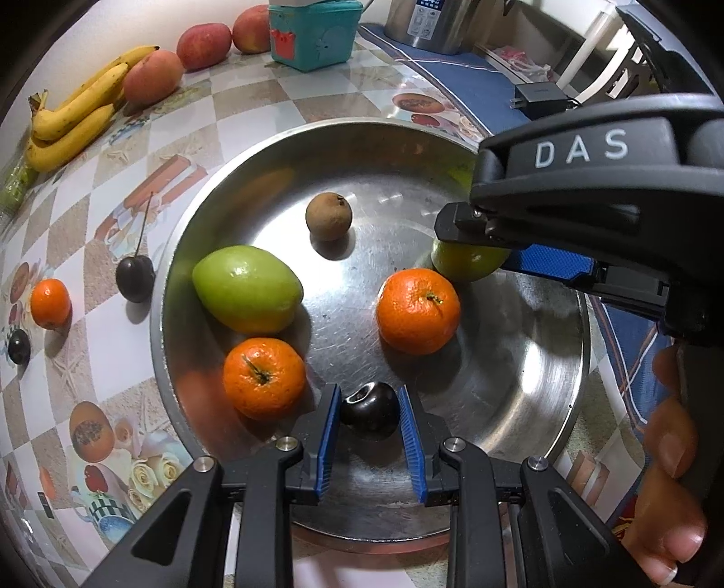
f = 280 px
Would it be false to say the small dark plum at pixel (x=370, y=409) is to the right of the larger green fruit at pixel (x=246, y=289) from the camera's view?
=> no
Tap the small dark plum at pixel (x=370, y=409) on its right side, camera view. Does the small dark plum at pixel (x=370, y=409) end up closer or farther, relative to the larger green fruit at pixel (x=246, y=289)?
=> closer
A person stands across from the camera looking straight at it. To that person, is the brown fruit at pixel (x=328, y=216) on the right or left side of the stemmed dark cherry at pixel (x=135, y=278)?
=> left
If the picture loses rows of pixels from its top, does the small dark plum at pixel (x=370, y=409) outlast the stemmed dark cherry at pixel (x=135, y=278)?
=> yes
